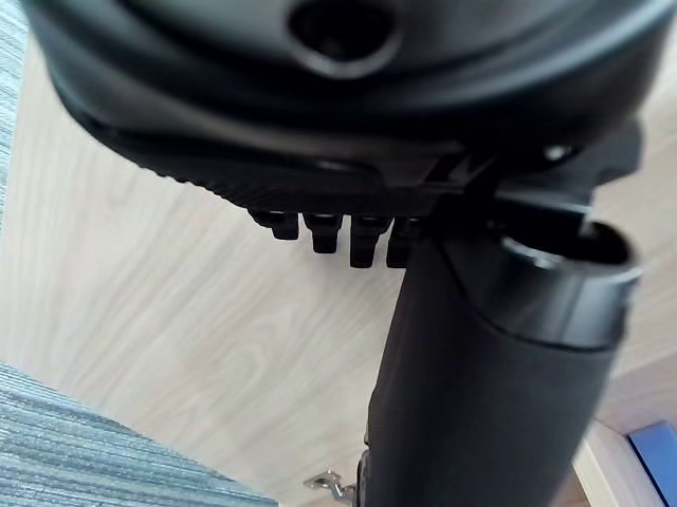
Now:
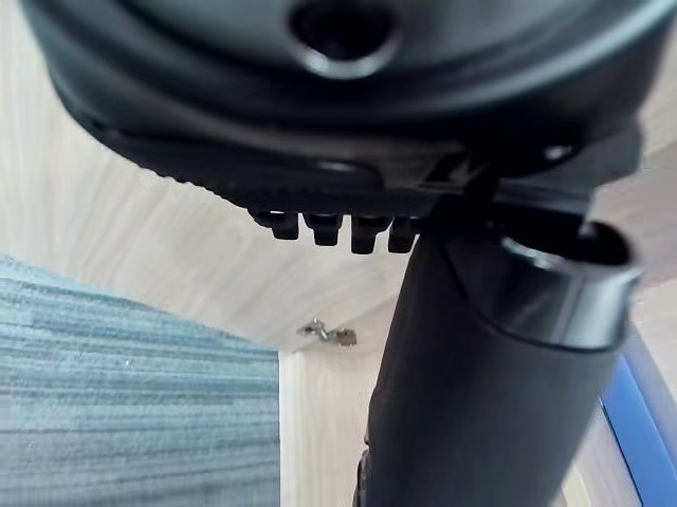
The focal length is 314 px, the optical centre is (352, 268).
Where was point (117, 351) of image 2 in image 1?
[87, 489]
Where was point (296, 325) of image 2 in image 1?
[305, 475]
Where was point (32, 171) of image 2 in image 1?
[47, 282]
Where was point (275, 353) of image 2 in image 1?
[274, 504]
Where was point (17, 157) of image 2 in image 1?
[35, 267]
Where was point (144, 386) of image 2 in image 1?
out of view
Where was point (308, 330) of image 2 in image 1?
[319, 482]
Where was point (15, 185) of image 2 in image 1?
[27, 293]
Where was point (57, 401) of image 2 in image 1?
out of view
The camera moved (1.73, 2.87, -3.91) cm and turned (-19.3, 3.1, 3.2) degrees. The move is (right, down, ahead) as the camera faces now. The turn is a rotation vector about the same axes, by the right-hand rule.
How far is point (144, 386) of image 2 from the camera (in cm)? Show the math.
Same point in image 1: out of view, so can't triangulate
Depth by eye ≈ 47.5 cm
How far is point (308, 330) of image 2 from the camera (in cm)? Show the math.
Same point in image 1: (319, 482)
Lens distortion: small
With the camera's turn undone = (319, 482) rotated by (19.3, -3.1, -3.2) degrees = (315, 354)
Disparity in y = 354 - 330 = 24 px
Pixels from centre = 354 - 268 = 86 px
Depth = (focal length · move down - pixels from centre · move ahead) / disparity = (314 · 2.87 - 86 · (-3.91)) / 24 = (901.18 - (-336.26)) / 24 = 1237.44 / 24 = 51.6 cm
